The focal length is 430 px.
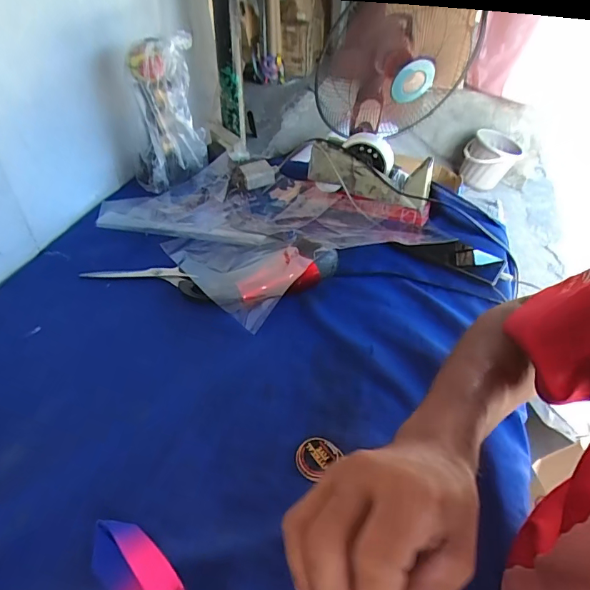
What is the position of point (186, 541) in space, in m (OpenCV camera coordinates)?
(-0.095, 0.215, 0.375)

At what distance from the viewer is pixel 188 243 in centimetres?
63.8

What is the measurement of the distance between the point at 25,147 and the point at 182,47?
276mm

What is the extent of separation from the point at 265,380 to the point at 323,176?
1.209 ft

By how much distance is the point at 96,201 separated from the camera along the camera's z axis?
2.347ft

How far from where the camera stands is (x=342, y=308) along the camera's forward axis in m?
0.586

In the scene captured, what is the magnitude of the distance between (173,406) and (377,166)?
0.476 m

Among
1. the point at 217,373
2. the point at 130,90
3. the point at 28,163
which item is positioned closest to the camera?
the point at 217,373

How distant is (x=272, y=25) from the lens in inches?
90.25

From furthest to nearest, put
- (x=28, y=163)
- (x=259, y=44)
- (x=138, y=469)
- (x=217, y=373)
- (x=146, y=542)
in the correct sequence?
(x=259, y=44) → (x=28, y=163) → (x=217, y=373) → (x=138, y=469) → (x=146, y=542)

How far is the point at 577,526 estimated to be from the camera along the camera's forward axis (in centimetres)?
25.8

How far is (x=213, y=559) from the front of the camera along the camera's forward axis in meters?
0.363

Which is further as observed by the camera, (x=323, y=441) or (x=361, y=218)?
(x=361, y=218)

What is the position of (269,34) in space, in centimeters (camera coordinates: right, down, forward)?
(-13.5, -138.7, 228.9)

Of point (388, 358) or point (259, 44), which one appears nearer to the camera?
point (388, 358)

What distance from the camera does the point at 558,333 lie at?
1.044 feet

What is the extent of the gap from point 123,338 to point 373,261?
0.357 metres

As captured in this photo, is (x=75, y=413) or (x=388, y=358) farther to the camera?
(x=388, y=358)

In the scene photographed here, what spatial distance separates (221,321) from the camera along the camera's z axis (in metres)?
0.553

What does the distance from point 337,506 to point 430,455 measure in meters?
0.072

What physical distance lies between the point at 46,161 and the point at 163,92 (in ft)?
0.653

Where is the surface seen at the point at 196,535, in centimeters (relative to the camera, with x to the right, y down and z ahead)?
(-8.6, 21.1, 37.8)

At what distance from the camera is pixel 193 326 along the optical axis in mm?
545
